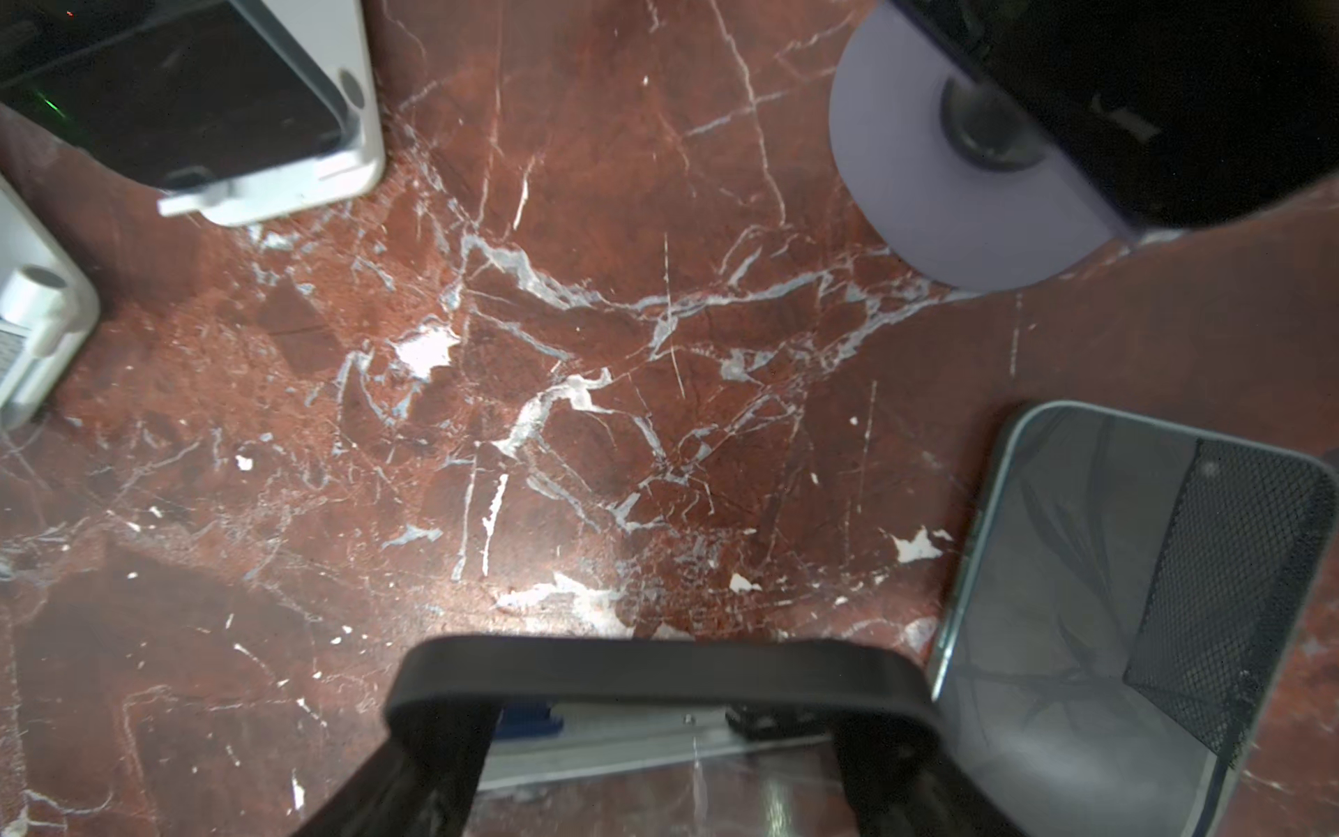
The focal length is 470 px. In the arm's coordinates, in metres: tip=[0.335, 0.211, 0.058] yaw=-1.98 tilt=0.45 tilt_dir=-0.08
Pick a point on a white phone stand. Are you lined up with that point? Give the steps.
White phone stand: at (314, 181)
Going straight down, the gripper lands at: (682, 595)
Error right in the image ≈ -0.109 m
Error up in the image ≈ 0.116 m
Image right, in the arm's axes = (cos(yaw), sin(yaw)) = (cos(-1.98), sin(-1.98)) = (-0.398, -0.917)
Image up, in the arm's axes = (-sin(yaw), cos(yaw)) = (0.917, -0.398)
Move = error right × image right + error up × image up = -0.109 × (-0.398, -0.917) + 0.116 × (0.917, -0.398) = (0.150, 0.054) m
Goal = tip + move = (0.335, 0.211) + (0.150, 0.054) = (0.485, 0.265) m
Length of the move = √(0.150² + 0.054²) = 0.159 m
Lined up (within 0.02 m)? 0.159 ≥ 0.02, so no
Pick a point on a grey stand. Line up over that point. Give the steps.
Grey stand: at (983, 207)
Going straight down, the gripper lands at: (682, 595)
Error right in the image ≈ 0.080 m
Error up in the image ≈ 0.102 m
Image right, in the arm's axes = (cos(yaw), sin(yaw)) = (cos(-1.98), sin(-1.98)) = (-0.398, -0.917)
Image up, in the arm's axes = (-sin(yaw), cos(yaw)) = (0.917, -0.398)
Move = error right × image right + error up × image up = 0.080 × (-0.398, -0.917) + 0.102 × (0.917, -0.398) = (0.062, -0.114) m
Goal = tip + move = (0.335, 0.211) + (0.062, -0.114) = (0.397, 0.097) m
Length of the move = √(0.062² + (-0.114)²) = 0.130 m
Lined up to begin with (within 0.02 m)? 0.130 ≥ 0.02, so no
